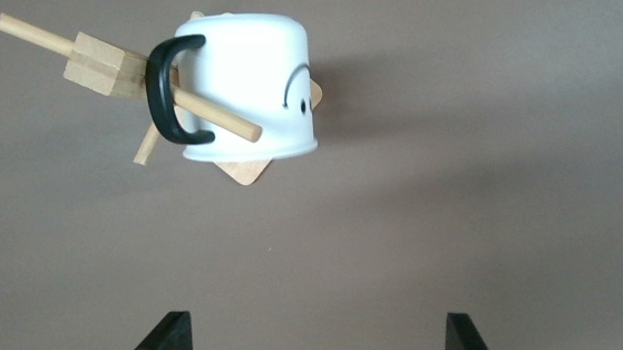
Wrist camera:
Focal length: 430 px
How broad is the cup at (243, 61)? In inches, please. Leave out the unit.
3.8

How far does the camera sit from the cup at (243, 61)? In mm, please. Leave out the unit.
251

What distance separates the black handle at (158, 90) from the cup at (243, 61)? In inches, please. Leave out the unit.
2.0

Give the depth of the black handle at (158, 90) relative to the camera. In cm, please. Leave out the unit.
23.2

